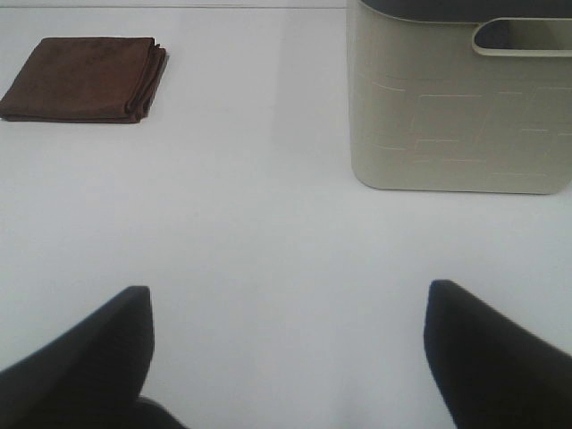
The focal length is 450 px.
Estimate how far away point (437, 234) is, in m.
0.427
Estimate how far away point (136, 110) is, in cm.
53.1
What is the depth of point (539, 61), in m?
0.319
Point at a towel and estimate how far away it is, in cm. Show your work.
Pixel: (85, 79)
Edges: (15, 78), (159, 81)
Size in the image = sqrt((159 - 15)^2 + (81 - 78)^2) = 144 px
True size ≈ 17.3 cm
Distance from the camera = focal length * true size / size in the image = 450 * 17.3 / 144 = 54.1 cm
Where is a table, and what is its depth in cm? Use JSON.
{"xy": [269, 232], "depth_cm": 43.2}
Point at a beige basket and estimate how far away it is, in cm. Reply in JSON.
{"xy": [456, 117], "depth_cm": 37.0}
